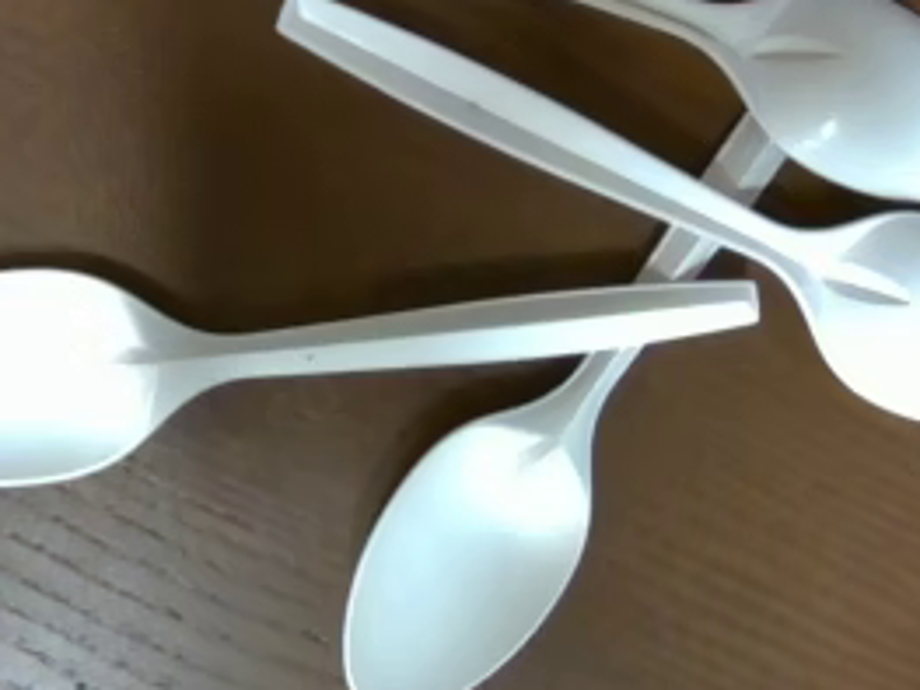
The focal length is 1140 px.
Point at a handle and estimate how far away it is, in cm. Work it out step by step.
Position in the image: (564, 323)
Endpoints: (204, 359), (757, 304)
Apparent size = sqrt((757 - 204)^2 + (359 - 304)^2) = 556 px
Real size: about 10.2 cm
Depth = focal length * real size / apparent size = 1140 * 10.2 / 556 = 20.9 cm
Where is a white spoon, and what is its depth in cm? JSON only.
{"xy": [869, 96], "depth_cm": 21.2}
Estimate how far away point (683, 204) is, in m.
0.208
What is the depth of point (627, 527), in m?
0.225
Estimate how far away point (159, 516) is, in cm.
21.3
